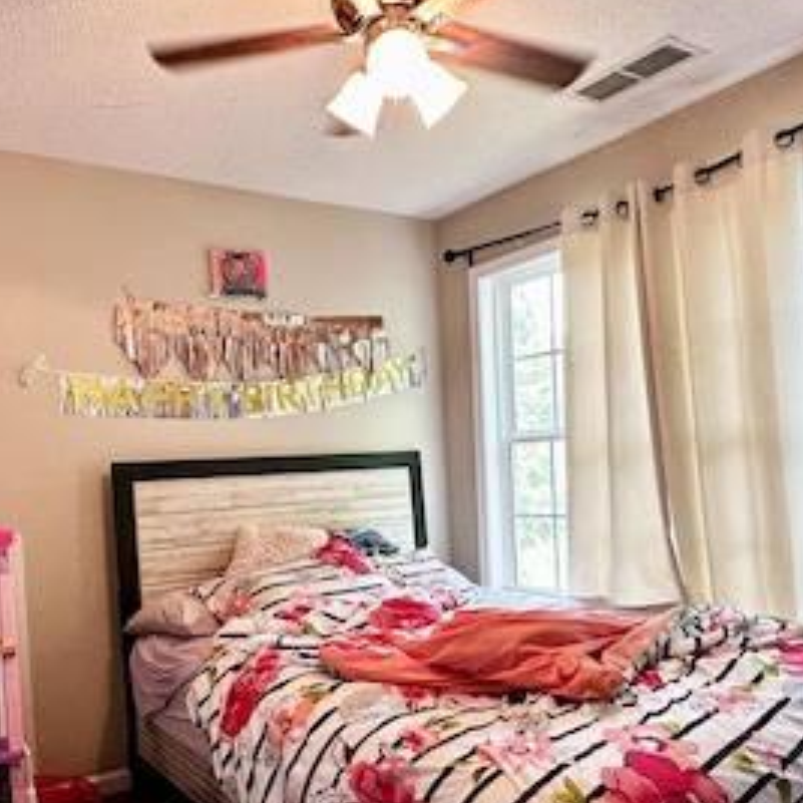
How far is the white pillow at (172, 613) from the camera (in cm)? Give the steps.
Edge pixels: (125, 623), (220, 623)
True size ≈ 35.3 cm
Apparent size = 220 - 125 = 95 px
Focal length ≈ 780 px
Distance = focal length * true size / apparent size = 780 * 35.3 / 95 = 289.8 cm
